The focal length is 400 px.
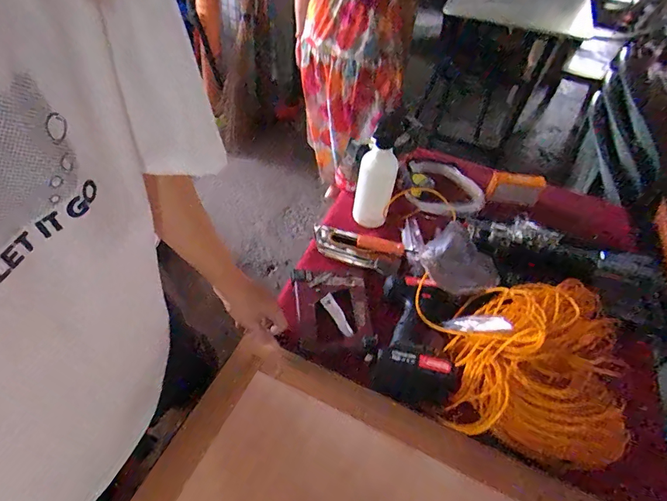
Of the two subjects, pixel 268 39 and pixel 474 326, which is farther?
pixel 268 39

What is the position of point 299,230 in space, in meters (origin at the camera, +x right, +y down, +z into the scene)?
(-0.160, -0.090, 1.836)

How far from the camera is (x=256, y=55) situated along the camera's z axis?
1.991m

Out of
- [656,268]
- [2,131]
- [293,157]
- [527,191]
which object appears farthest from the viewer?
[293,157]

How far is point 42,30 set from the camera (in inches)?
7.39

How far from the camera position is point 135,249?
32.2cm

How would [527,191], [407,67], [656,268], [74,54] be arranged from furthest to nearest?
[407,67] → [527,191] → [656,268] → [74,54]

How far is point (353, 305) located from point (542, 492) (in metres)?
0.343

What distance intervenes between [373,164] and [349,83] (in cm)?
84.0

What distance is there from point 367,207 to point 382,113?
2.628 ft

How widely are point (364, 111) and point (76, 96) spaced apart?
1352 millimetres

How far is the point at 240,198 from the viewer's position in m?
1.909

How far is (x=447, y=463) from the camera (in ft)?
1.754

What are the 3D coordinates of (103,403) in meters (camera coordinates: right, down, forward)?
(-0.229, 0.152, 0.394)

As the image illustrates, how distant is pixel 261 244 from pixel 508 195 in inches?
46.52

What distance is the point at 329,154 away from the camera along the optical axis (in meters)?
1.630

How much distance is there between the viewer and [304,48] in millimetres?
1495

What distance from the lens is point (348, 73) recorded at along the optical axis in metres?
1.435

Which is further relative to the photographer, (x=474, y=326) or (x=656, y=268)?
(x=656, y=268)

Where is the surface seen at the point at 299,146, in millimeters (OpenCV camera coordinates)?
(-159, -474, 1825)

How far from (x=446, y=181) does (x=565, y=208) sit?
0.268 meters

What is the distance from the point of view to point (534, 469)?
0.538 m

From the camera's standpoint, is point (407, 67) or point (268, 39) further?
point (268, 39)
